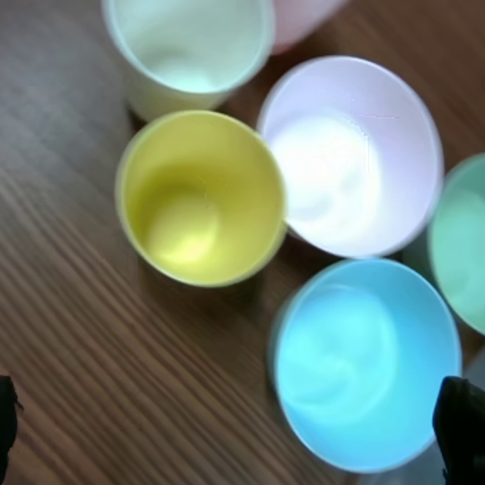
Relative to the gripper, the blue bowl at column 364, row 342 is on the right.
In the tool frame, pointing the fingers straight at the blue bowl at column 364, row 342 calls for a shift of 9.1 cm right and 11.6 cm down.
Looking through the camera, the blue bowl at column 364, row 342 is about 29.2 cm away.
